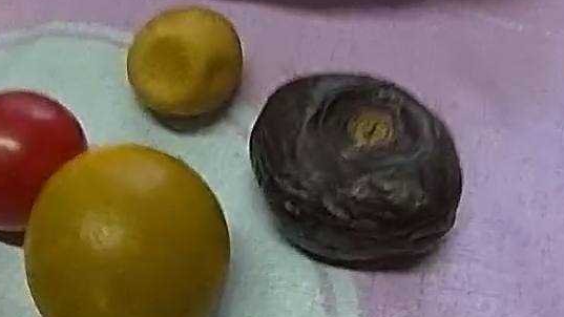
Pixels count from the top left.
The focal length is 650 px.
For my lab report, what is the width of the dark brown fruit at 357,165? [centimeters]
Around 4.3 centimeters.

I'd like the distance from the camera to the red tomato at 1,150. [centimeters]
Around 12.3 centimeters.

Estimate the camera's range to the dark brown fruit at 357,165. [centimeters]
Around 12.7 centimeters.

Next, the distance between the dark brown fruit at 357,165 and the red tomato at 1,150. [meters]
Around 0.071 meters.

